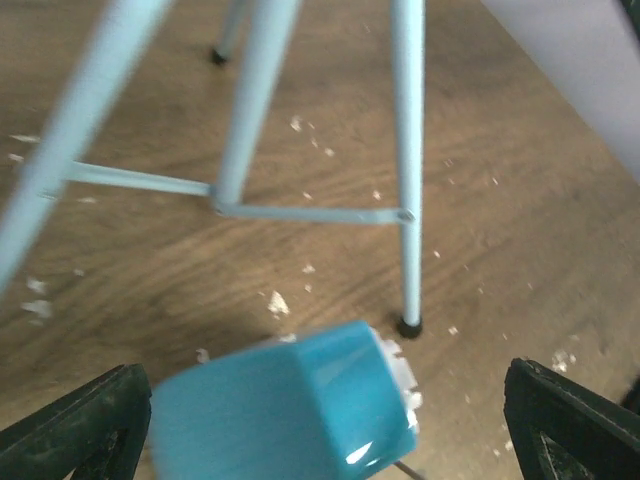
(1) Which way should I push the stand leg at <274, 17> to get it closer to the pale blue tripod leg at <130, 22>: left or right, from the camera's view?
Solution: Left
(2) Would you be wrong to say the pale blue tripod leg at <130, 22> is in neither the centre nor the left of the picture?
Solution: Yes
